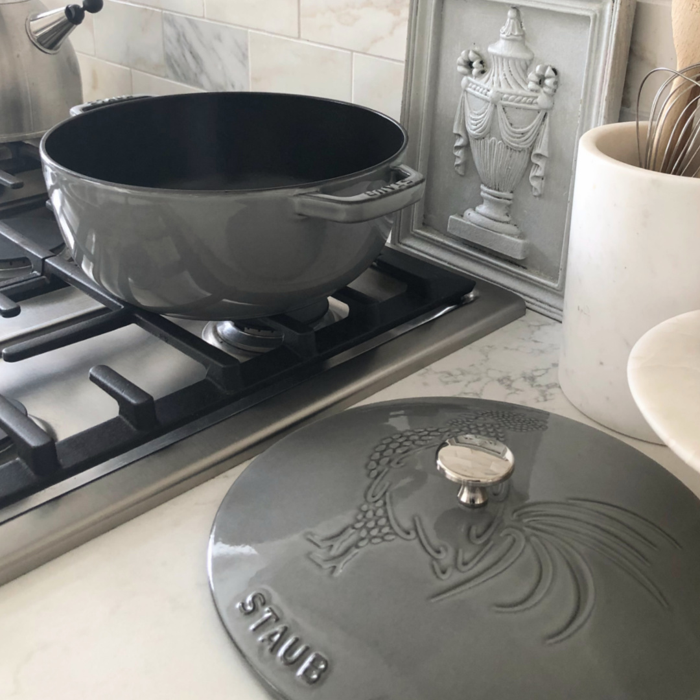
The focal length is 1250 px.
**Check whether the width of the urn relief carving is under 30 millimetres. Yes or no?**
No.

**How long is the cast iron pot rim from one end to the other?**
248 millimetres.

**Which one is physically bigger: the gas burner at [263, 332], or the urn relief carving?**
The urn relief carving.

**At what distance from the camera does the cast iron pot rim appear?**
835 millimetres.

